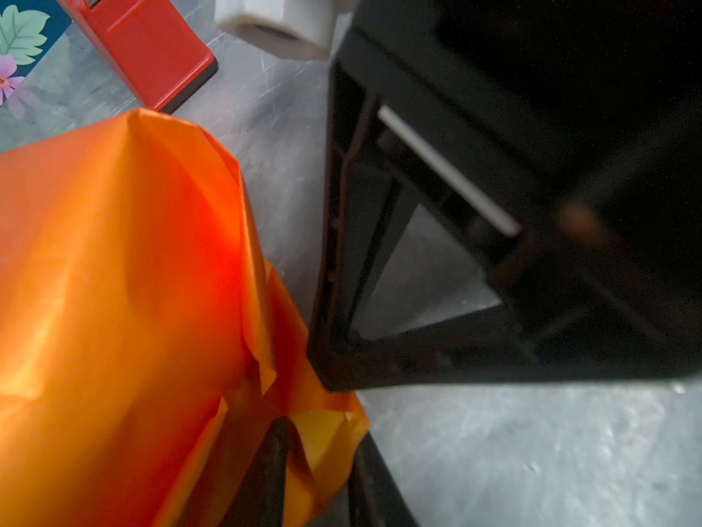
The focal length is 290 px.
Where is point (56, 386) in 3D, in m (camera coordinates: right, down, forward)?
(-0.057, 0.022, 0.050)

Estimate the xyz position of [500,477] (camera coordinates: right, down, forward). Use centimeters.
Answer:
(4.3, 5.8, 9.0)

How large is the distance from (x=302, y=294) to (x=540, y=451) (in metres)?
0.092

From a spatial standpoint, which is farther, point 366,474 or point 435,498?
point 435,498

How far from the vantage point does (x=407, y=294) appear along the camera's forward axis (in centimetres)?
11.6

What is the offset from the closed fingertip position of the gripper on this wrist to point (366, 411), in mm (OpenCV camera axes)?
(16, -4, 11)

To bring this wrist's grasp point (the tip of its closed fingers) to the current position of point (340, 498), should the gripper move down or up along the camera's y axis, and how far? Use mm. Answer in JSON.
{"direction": "down", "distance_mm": 19}

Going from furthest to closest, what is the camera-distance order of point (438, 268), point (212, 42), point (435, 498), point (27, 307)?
1. point (212, 42)
2. point (438, 268)
3. point (435, 498)
4. point (27, 307)

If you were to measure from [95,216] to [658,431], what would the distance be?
0.500 feet

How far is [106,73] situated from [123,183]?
302 millimetres

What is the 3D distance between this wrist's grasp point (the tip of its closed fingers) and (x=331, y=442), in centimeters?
0.9

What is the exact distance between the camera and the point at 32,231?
0.059m

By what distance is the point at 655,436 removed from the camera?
0.087 m

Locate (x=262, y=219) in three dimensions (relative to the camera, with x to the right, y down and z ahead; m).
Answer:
(-0.046, -0.021, 0.146)

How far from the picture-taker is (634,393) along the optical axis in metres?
0.092

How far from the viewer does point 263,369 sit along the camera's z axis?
95 mm

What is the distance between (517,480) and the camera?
8.9 centimetres

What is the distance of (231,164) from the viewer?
0.291ft

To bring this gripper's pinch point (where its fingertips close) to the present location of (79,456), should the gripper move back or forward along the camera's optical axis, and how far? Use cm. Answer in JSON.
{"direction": "back", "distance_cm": 4.1}

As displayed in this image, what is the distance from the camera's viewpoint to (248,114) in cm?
18.1

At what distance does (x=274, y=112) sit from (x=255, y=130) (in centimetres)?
1.6

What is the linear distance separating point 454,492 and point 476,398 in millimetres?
26

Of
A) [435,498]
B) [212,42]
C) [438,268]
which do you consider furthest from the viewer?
[212,42]

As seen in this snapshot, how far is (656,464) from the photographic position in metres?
0.085

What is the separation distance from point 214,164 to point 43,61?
456 mm

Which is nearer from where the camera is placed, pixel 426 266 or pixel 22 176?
pixel 22 176
